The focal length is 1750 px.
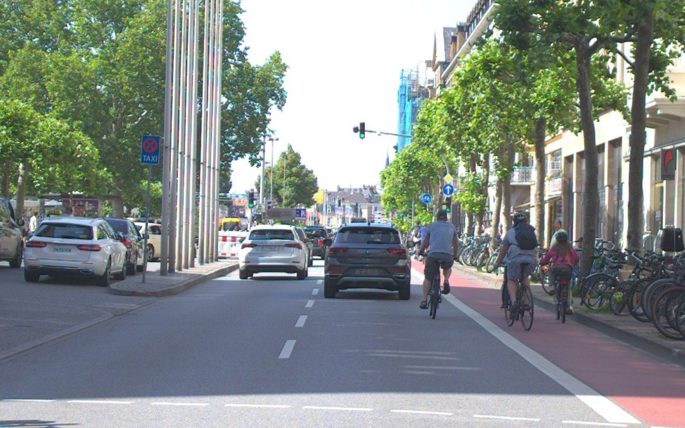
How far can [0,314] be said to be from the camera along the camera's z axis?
26.6 metres

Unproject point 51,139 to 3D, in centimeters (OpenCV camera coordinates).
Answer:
(-1107, -282, 6670)

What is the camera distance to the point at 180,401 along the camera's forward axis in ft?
49.0

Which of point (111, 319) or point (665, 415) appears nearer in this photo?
point (665, 415)

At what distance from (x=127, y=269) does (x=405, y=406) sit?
2534cm

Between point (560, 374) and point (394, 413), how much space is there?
465cm

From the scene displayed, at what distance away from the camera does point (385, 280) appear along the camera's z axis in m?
34.9

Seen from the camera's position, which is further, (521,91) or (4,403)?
(521,91)

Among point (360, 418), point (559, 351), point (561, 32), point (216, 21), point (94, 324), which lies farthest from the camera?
point (216, 21)

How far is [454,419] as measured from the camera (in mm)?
13747

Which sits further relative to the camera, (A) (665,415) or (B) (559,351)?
(B) (559,351)

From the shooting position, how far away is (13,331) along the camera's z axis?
23.5 meters

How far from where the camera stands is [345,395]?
50.7ft

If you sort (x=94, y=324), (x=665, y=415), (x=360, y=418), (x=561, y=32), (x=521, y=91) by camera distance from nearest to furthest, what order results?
(x=360, y=418)
(x=665, y=415)
(x=94, y=324)
(x=561, y=32)
(x=521, y=91)

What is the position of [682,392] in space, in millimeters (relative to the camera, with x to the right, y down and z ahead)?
(3247, 1696, 16718)

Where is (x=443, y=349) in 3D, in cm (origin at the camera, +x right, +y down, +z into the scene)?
(124, 166, 2151)

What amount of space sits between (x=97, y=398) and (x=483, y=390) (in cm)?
355

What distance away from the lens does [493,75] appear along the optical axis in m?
47.0

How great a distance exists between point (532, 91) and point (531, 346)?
23070 millimetres

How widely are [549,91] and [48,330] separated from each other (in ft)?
76.3

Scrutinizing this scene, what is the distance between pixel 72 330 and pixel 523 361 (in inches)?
287

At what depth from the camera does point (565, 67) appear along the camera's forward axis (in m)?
41.0

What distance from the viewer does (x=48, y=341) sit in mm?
22245
